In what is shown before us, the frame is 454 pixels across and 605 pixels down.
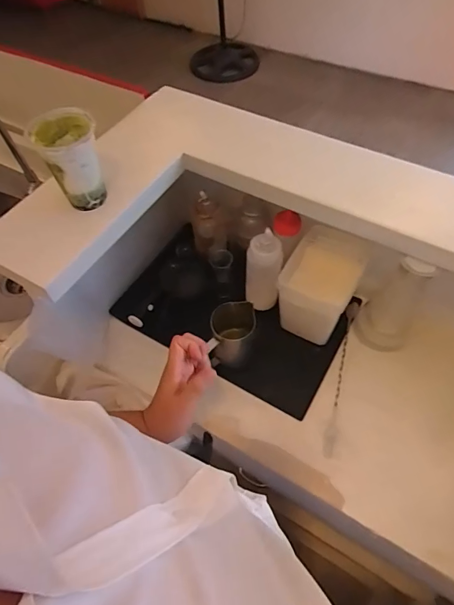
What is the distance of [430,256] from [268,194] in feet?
0.843

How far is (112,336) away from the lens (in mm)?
801

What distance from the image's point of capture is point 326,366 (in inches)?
30.15

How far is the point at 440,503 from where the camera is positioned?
0.648m

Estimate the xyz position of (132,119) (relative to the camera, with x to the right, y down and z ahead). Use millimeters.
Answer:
(-178, -342, 748)

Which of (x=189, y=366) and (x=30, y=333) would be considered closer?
(x=189, y=366)

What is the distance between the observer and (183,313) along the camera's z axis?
805mm

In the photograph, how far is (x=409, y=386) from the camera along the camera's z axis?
2.416 feet

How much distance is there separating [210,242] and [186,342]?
1.037 ft

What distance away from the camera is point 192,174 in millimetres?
704

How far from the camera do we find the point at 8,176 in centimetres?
106.4

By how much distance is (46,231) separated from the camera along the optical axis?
2.055 ft

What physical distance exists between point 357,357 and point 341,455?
0.182 meters

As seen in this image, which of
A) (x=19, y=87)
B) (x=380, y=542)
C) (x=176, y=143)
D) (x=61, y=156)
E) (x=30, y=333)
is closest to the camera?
(x=61, y=156)

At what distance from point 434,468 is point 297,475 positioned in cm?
23.3

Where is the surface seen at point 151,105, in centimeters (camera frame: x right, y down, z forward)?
(-14.1, -36.9, 75.0)

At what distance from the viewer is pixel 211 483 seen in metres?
0.318

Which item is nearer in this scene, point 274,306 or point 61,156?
point 61,156

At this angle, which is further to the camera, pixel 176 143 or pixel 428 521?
pixel 176 143

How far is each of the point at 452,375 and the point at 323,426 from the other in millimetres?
260

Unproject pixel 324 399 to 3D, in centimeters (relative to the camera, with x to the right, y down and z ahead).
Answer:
(17.6, 17.6, 72.0)

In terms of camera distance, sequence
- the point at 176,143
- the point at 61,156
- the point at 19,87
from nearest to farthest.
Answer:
the point at 61,156, the point at 176,143, the point at 19,87

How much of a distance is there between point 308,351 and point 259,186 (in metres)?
0.335
